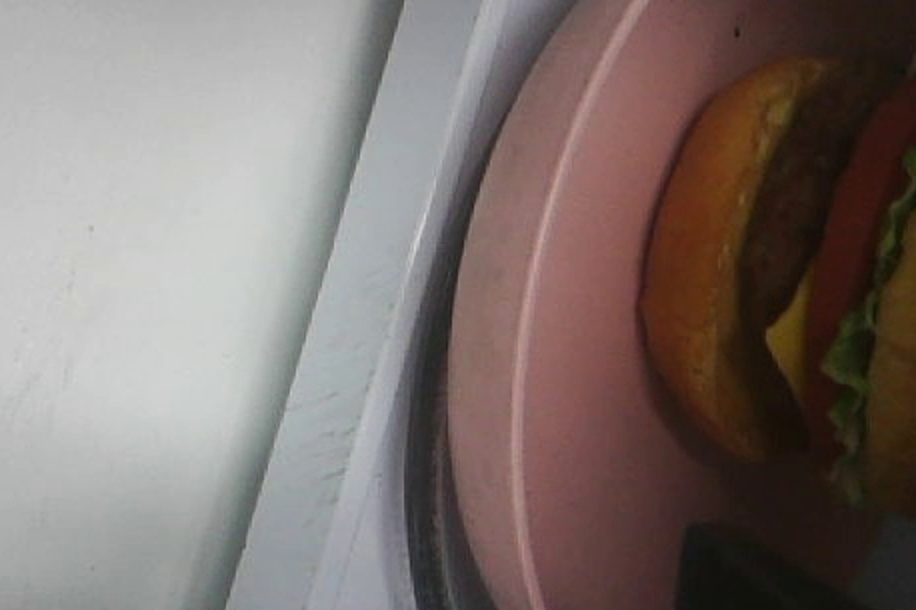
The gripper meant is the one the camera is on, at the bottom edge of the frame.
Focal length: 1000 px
[request] How far should you strafe to line up with the pink plate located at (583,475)? (in inches) Reply in plain English.
[reply] Best guess: 2.7 inches to the right.
[request] Which way must you shift to be aligned with the burger: left or right? Reply in plain English.
[reply] Right!
